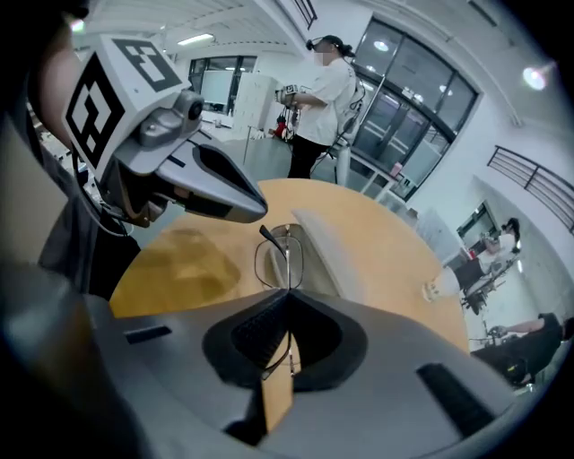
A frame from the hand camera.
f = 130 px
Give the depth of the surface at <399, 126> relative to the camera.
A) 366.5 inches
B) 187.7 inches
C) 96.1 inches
C)
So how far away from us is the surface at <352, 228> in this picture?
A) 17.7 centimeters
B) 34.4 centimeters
B)
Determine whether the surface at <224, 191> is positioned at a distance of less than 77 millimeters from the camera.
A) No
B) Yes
A)
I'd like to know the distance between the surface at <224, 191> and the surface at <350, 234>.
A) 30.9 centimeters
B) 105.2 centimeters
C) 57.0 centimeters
A)
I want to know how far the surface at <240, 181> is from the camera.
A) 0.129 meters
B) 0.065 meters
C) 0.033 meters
A)
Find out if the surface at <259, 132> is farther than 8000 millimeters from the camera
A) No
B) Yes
A)
